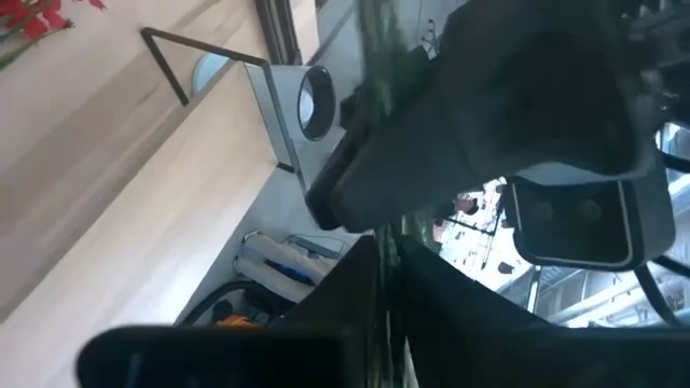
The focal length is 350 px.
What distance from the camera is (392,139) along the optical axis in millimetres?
98

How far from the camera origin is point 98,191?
43.5 centimetres

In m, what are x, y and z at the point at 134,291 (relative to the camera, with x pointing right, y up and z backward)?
(-0.212, -0.102, -0.348)

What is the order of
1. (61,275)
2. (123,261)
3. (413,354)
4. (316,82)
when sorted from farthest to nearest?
(316,82) > (123,261) > (61,275) > (413,354)

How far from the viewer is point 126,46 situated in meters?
0.40

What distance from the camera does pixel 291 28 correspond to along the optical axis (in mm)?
686

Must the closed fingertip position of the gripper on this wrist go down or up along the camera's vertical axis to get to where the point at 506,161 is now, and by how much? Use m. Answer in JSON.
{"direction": "up", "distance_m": 0.027}

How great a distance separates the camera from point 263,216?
278.3 centimetres

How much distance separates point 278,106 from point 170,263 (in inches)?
8.69

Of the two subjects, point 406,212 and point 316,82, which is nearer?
point 406,212

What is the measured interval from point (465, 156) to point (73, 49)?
0.43 m

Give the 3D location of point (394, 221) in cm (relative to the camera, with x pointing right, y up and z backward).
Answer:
(1.5, -0.9, -9.9)

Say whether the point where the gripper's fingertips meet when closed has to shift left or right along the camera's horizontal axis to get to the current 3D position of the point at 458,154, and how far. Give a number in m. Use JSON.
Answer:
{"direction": "right", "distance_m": 0.022}

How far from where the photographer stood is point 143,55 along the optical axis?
0.43 m

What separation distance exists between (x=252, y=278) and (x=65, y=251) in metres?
2.39

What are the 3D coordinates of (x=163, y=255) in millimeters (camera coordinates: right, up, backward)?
(-193, -70, -371)

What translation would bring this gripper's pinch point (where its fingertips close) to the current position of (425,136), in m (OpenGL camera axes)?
(0.012, 0.034, 0.013)

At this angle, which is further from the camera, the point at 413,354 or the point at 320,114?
the point at 320,114

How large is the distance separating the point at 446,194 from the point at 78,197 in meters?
0.47

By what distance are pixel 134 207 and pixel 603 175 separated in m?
0.34

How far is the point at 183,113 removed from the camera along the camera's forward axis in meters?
0.34

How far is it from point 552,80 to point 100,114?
1.534 ft

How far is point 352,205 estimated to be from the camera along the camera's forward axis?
100mm

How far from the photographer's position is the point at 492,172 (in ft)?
0.32

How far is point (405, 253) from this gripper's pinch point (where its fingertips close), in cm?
2.2

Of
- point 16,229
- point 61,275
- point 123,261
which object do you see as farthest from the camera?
point 16,229

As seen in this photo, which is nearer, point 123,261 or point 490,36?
point 490,36
